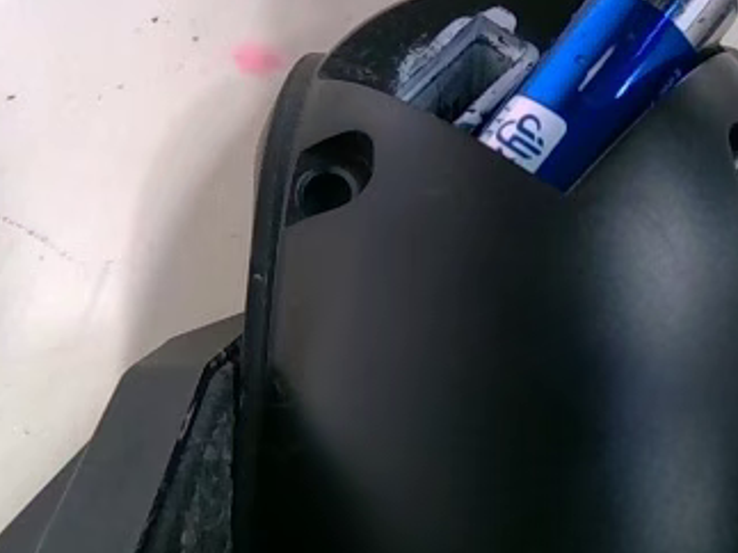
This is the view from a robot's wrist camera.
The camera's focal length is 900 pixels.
Q: distance between the blue battery at pixel (597, 81) and pixel (736, 188)?
Looks like 17 mm.
Give me the range from the camera to the blue battery at pixel (597, 81).
83 mm or so.
Pixel (21, 131) — depth?
It's about 112 mm away.
Okay, how far behind pixel (670, 218) does pixel (76, 241) sit?
Just about 25 mm.
Give me the range from the camera to pixel (736, 188).
Maybe 84 mm.
Report the depth value at pixel (592, 215).
The camera is 82 mm from pixel (592, 215).
Please report the distance between the lens and pixel (707, 247).
The camera is 81 mm from pixel (707, 247).
